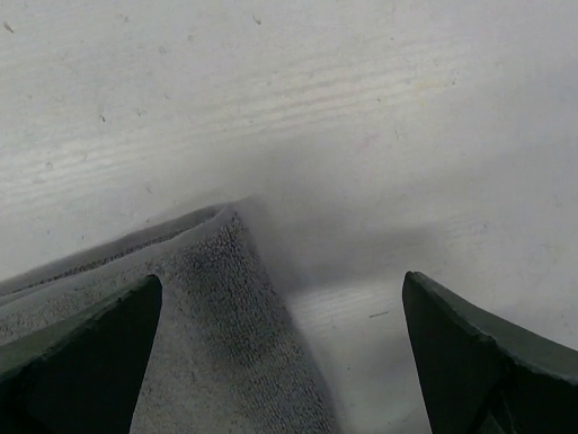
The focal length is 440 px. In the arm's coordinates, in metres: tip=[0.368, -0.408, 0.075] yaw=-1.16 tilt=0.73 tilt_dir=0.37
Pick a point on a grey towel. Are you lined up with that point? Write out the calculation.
Grey towel: pixel (233, 400)
Where the gripper would land if lowered straight down: (283, 243)
Gap right in the image ≈ -0.023 m
Gap up in the image ≈ -0.074 m
Image right, in the arm's axes = (cos(yaw), sin(yaw)) = (cos(-1.16), sin(-1.16)) = (0.399, -0.917)
Image up, in the arm's axes = (-sin(yaw), cos(yaw)) = (0.917, 0.399)
Move = gap right · image right + gap up · image up = -0.023 · (0.399, -0.917) + (-0.074) · (0.917, 0.399) = (-0.077, -0.008) m
Target = tip + move = (0.368, -0.408) + (-0.077, -0.008) = (0.291, -0.416) m
Distance to move = √((-0.077)² + (-0.008)²) = 0.077 m
Lined up (within 0.02 m)? 0.077 ≥ 0.02, so no
